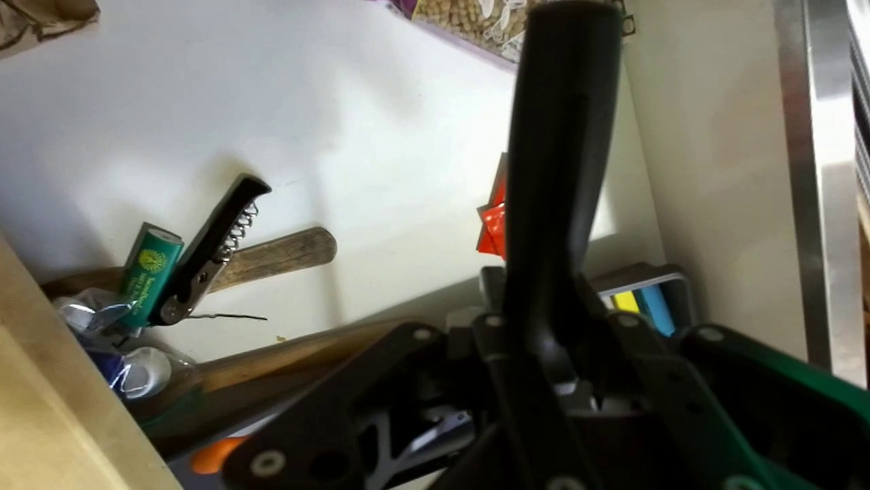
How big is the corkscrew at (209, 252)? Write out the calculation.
Actual size ≈ 13.0 cm
Edges: (160, 324), (260, 179)
Size in pixels = √((260 - 160)² + (324 - 179)²) = 176 px
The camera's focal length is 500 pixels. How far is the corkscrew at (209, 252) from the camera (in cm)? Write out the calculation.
Distance from the camera = focal length × actual size / size in pixels = 500 × 13.0 / 176 = 36.9 cm
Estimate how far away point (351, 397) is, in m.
0.097
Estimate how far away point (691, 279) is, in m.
0.377
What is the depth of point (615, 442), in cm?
8.8
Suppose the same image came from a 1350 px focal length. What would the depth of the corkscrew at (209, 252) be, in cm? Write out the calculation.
Distance from the camera = focal length × actual size / size in pixels = 1350 × 13.0 / 176 = 99.7 cm
